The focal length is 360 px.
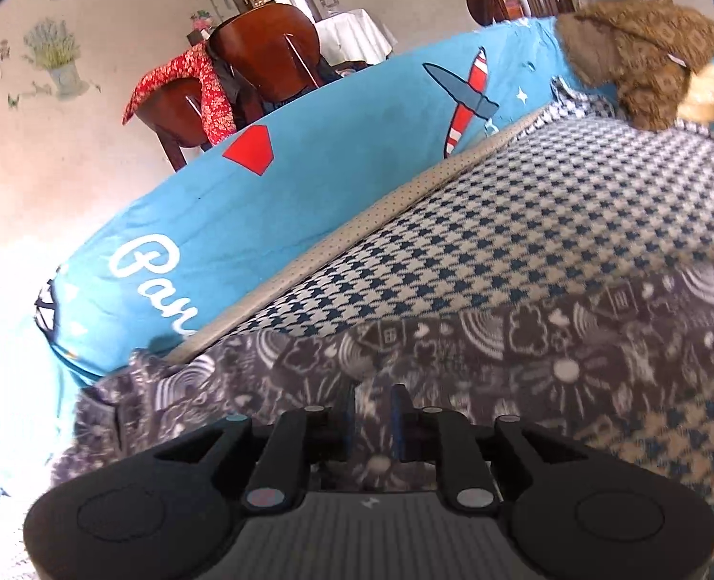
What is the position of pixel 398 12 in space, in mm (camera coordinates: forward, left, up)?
(2445, -336, 2489)

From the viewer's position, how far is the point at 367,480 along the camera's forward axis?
0.202 metres

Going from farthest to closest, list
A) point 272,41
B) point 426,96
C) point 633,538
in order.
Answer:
point 272,41 > point 426,96 > point 633,538

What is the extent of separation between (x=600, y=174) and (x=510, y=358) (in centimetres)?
26.3

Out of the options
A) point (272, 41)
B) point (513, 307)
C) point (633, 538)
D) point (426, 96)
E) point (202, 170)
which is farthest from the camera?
point (272, 41)

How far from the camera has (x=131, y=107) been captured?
3.065ft

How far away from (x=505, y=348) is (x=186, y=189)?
360mm

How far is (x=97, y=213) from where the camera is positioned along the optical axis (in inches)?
40.35

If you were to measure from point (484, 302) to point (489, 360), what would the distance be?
58 millimetres

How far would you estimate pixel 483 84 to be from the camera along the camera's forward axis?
0.449 m

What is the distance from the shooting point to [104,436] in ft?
0.937

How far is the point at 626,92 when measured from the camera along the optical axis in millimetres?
337

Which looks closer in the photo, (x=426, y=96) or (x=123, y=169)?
(x=426, y=96)

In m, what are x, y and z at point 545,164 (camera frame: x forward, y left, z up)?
(0.369, -0.225, 0.156)

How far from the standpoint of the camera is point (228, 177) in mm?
373

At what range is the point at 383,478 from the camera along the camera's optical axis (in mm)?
199

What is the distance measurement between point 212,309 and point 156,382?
11.4cm

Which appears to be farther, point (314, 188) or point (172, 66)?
point (172, 66)

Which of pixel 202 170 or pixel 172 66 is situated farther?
pixel 172 66

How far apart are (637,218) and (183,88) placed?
1.299m

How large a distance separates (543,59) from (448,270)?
0.486m

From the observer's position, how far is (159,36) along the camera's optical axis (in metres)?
1.334

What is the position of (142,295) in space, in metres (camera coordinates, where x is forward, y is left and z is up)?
(0.358, 0.249, -0.003)
